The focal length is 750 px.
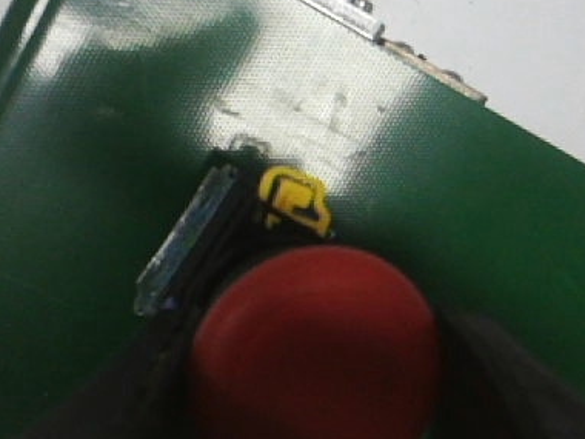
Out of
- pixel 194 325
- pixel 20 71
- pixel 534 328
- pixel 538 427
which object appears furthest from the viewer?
pixel 534 328

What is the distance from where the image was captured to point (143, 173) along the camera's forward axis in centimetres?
18.0

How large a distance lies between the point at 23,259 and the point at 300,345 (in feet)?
0.314

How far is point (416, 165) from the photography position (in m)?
0.190

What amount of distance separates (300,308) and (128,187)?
0.084 meters

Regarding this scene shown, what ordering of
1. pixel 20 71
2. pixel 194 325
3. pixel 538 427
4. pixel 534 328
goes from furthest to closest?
pixel 534 328 > pixel 20 71 > pixel 194 325 > pixel 538 427

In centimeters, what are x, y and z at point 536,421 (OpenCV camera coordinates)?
(2.8, 2.3, 8.6)

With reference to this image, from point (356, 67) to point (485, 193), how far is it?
0.047 metres

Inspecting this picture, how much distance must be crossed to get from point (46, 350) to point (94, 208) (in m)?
0.036

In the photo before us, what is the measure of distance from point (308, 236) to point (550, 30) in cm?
13.4

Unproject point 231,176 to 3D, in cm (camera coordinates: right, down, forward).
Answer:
(-1.5, -1.0, 18.2)

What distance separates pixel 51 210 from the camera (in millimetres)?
179

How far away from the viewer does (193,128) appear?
0.591 feet

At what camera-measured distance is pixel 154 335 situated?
113mm

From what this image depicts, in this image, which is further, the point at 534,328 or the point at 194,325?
the point at 534,328

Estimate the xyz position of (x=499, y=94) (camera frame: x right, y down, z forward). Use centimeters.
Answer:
(7.3, -4.4, 26.4)

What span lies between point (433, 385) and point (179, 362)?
0.127 ft

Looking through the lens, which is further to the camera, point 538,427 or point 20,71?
point 20,71

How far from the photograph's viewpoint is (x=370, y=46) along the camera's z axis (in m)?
0.183

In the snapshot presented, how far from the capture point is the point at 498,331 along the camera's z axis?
0.112m

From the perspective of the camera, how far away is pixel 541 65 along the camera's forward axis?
10.38 inches

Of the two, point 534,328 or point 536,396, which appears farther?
point 534,328

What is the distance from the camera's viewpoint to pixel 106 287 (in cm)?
18.4
